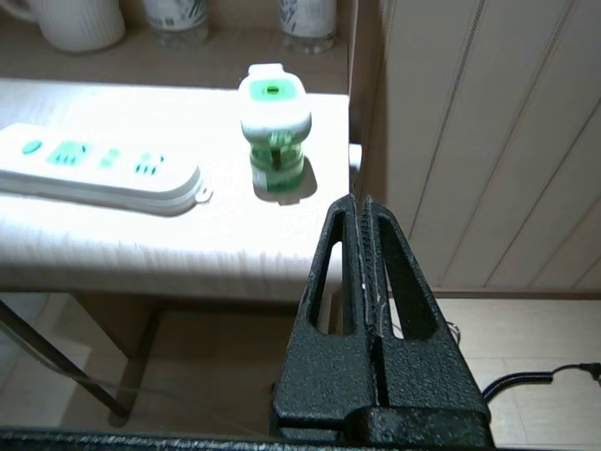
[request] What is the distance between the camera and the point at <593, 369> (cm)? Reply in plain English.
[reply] Measured from the camera, the point at <593, 369> is 93.3cm away.
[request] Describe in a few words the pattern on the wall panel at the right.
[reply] Straight parallel grooves or lines
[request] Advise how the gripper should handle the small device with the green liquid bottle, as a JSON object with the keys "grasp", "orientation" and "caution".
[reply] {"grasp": "close gently around the white upper body", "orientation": "keep it upright", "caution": "avoid squeezing or tipping the liquid bottle, and don't knock it off the nearby table edge"}
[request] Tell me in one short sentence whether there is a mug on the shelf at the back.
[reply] Yes, a white mug is on the shelf at the upper left.
